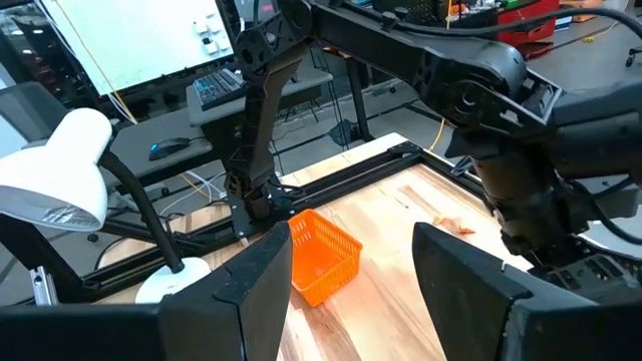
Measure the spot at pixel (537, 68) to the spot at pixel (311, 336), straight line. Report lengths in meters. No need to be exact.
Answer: roughly 3.9 meters
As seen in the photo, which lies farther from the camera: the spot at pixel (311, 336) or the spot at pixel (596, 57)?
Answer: The spot at pixel (596, 57) is the more distant one.
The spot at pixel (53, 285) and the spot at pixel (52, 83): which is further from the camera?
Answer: The spot at pixel (52, 83), I'd say.
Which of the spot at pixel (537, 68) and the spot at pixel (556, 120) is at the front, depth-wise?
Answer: Going with the spot at pixel (556, 120).
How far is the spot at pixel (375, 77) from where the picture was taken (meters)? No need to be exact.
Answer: I'd estimate 3.7 meters.
